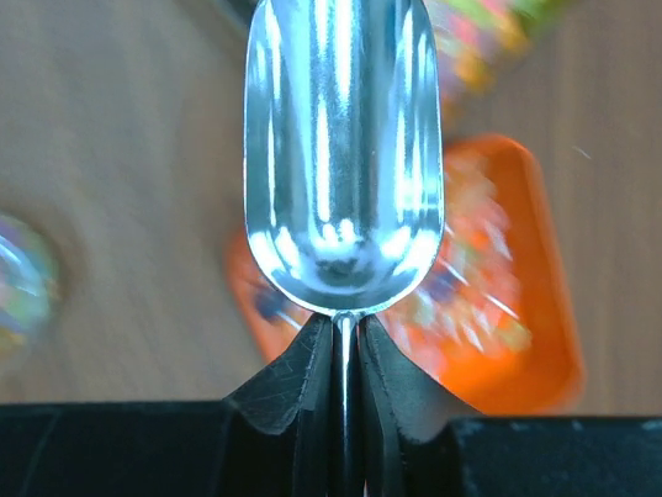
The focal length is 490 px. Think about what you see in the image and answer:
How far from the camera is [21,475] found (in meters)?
0.03

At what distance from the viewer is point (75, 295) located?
28.0 centimetres

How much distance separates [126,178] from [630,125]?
35.6 cm

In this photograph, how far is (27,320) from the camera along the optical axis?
0.26m

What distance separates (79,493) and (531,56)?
0.37m

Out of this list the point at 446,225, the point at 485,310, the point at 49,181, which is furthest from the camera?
the point at 485,310

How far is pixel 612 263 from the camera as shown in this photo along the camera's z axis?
37.6 cm

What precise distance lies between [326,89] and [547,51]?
11.17 inches

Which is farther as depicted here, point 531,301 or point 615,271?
point 615,271

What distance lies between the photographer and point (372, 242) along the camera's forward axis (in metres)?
0.12

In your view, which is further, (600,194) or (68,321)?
(600,194)

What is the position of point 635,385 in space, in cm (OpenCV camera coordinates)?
(26.5, 11.9, 40.4)

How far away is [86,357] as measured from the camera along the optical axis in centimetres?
28.6

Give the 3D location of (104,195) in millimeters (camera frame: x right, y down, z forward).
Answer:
(-126, -29, 275)

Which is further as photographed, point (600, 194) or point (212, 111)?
point (600, 194)

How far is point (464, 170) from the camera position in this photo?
31.6cm

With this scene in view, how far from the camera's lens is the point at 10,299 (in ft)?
0.83

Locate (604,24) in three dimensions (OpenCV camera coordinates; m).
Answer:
(0.196, -0.160, 0.340)

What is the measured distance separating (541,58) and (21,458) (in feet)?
1.22

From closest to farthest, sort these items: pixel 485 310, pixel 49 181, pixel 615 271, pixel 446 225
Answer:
pixel 49 181 < pixel 446 225 < pixel 485 310 < pixel 615 271

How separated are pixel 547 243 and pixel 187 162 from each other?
228 millimetres

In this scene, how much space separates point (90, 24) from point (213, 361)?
202 mm

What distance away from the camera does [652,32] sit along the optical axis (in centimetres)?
35.2
